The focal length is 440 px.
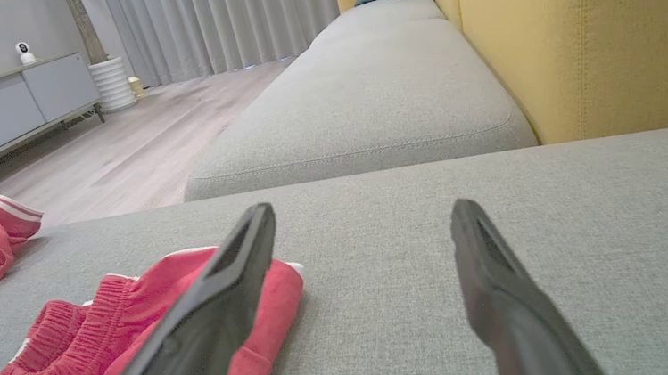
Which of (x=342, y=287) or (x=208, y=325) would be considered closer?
(x=208, y=325)

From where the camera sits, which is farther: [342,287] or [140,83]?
[140,83]

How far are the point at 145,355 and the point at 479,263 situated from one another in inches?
2.42

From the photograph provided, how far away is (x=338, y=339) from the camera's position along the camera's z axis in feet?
0.830

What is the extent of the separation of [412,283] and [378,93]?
0.525 metres

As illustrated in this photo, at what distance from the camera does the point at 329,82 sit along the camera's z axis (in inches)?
35.55

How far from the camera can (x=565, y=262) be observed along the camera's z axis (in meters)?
0.260

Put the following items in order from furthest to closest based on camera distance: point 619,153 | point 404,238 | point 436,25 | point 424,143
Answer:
point 436,25
point 424,143
point 619,153
point 404,238

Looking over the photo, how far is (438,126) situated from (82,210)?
152.1cm

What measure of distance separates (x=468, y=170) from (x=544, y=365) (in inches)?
14.05

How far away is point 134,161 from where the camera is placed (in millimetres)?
2089

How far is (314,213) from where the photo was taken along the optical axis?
39.7 centimetres

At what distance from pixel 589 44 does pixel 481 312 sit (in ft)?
1.724

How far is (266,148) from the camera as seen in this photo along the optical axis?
703 mm

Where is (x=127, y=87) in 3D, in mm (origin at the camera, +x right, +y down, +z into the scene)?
(-1570, -763, 3414)

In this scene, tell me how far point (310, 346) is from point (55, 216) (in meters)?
1.746

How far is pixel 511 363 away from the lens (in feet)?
0.239

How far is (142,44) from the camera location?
3.990 meters

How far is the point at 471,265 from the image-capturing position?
0.288 ft

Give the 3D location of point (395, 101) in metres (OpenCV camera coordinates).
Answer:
(0.100, -0.139, 0.708)

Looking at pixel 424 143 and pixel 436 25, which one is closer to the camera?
pixel 424 143

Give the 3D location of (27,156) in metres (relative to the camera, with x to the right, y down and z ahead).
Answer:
(-1.883, -0.192, 2.761)

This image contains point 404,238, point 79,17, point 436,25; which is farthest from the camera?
point 79,17
